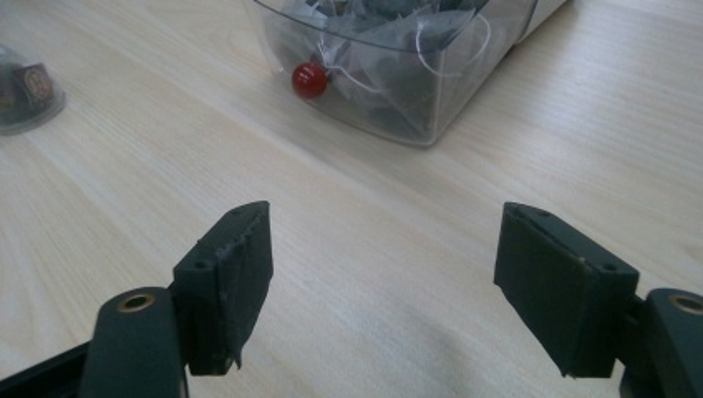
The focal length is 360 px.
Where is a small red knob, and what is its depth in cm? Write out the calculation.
Position in the image: (309, 78)
Edges: (309, 63), (309, 98)
Apparent size = 98 - 63 = 35 px
True size ≈ 1.6 cm
Distance = focal length × true size / apparent size = 360 × 1.6 / 35 = 16.5 cm
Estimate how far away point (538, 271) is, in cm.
8.0
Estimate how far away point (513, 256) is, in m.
0.089
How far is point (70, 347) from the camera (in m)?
0.130
